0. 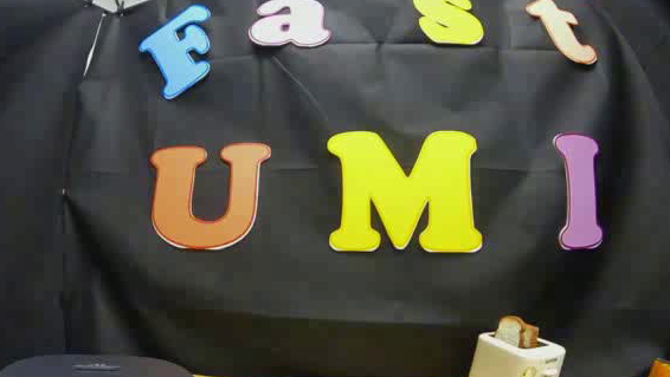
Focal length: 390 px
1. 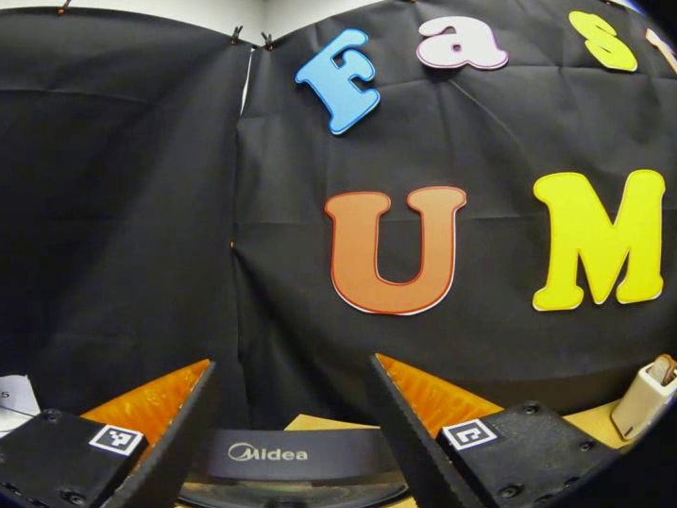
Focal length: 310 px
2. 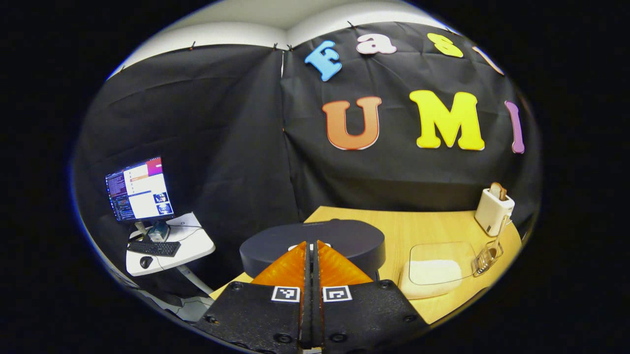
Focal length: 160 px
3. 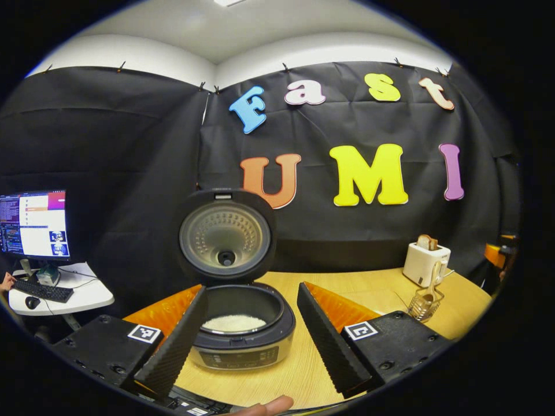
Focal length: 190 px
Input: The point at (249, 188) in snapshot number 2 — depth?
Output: 0.843m
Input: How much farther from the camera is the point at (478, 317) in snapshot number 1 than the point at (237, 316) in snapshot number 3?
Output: 0.171m
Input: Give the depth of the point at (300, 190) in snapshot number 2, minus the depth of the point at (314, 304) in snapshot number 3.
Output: 0.832m
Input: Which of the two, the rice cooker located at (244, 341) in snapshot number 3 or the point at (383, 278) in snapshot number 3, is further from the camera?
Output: The point at (383, 278) in snapshot number 3
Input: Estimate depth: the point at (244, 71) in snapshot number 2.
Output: 0.657m
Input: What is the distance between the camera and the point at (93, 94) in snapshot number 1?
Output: 0.432m
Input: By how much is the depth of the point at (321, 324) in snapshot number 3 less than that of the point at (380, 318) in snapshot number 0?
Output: 0.651m
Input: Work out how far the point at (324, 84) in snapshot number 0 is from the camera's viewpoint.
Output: 0.856m
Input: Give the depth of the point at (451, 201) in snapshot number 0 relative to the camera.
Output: 0.760m
